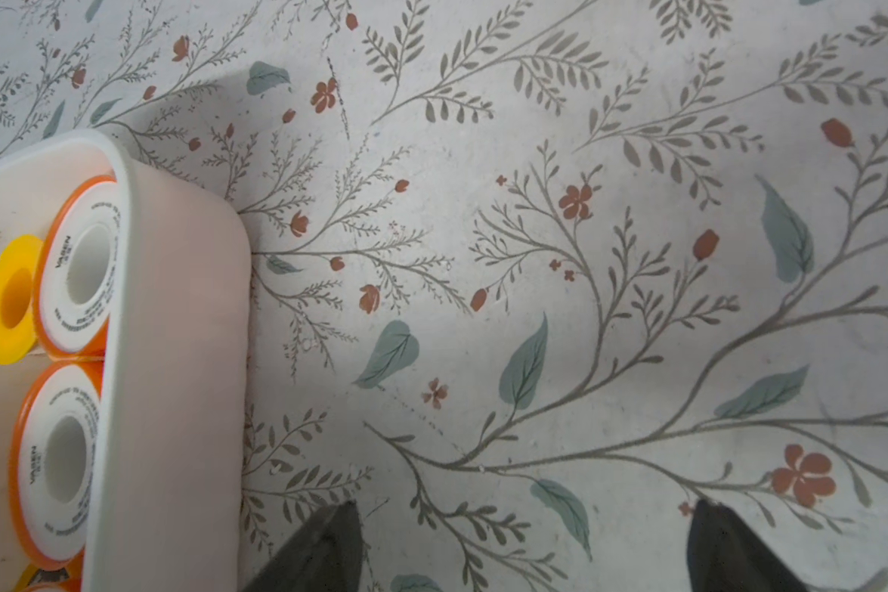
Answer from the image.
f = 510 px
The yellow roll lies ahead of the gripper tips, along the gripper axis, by 14.1 centimetres.
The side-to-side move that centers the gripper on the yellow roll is 25.2 centimetres left.
